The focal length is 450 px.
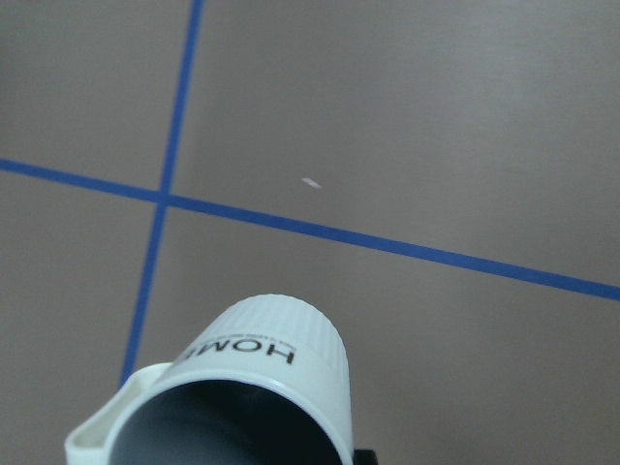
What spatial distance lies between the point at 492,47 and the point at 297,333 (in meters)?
0.296

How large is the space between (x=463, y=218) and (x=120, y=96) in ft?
0.970

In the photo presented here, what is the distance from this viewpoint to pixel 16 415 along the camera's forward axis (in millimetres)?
375

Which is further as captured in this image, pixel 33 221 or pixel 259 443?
pixel 33 221

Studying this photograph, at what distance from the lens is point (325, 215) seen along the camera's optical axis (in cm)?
35.3

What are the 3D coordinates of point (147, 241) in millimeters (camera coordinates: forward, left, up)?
(368, 134, -9)

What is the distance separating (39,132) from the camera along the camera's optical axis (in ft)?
1.249

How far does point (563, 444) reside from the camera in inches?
12.95

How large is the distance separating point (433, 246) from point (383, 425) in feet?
0.468

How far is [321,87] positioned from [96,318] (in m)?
0.263

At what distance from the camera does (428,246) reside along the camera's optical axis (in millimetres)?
344

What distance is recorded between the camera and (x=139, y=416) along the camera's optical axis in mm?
133

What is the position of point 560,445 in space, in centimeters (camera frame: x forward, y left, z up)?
(32.9, -18.4, -15.8)

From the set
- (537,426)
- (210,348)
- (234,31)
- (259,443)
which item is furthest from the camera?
(234,31)

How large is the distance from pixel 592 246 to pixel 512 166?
0.271 feet

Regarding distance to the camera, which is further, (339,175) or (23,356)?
(23,356)

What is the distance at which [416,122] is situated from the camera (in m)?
0.347

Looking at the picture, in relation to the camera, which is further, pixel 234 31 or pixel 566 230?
pixel 234 31

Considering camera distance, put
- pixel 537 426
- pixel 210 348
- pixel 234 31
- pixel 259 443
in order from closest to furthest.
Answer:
pixel 210 348
pixel 259 443
pixel 537 426
pixel 234 31

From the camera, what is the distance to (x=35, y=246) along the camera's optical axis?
0.378m

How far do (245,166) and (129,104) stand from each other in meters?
0.113

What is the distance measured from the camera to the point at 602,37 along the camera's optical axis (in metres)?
0.335

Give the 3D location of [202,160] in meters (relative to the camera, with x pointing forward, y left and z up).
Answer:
(0.365, 0.088, 0.058)
